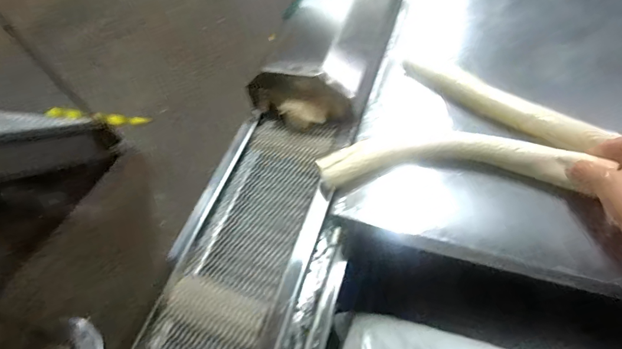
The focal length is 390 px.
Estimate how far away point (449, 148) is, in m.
0.54
